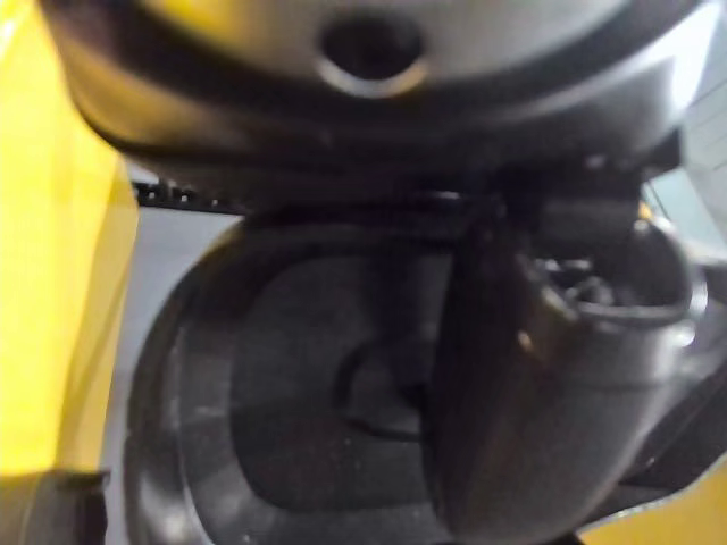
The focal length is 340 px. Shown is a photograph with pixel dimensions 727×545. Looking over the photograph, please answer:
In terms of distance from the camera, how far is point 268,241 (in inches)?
2.58

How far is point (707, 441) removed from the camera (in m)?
0.123

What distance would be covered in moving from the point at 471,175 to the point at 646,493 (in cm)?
15.0

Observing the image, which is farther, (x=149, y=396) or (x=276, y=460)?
(x=276, y=460)

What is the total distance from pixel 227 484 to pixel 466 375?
70mm

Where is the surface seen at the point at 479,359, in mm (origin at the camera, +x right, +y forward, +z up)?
(18, 61, -12)

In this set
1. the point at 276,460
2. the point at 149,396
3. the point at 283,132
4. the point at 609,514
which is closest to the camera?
the point at 283,132

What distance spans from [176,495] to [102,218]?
53.3cm

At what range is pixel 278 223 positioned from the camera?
6.3 cm

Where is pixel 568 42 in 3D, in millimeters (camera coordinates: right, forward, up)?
(24, 43, 32)

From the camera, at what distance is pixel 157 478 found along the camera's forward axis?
73 mm

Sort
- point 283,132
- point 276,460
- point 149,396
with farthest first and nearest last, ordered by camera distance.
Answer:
point 276,460 → point 149,396 → point 283,132

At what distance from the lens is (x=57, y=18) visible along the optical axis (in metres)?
0.038

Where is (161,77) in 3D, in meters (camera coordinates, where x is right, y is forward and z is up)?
(-0.028, 0.044, 0.028)

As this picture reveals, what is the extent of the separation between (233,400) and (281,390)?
0.038 feet

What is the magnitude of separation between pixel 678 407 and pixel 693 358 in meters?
0.023

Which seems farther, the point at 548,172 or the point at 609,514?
the point at 609,514

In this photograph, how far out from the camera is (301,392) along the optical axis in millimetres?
88

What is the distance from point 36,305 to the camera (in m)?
0.289

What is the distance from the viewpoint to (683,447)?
0.123m

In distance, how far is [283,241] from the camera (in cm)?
6.6

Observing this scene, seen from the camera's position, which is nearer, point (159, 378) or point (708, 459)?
point (159, 378)

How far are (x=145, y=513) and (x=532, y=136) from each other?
0.332 feet
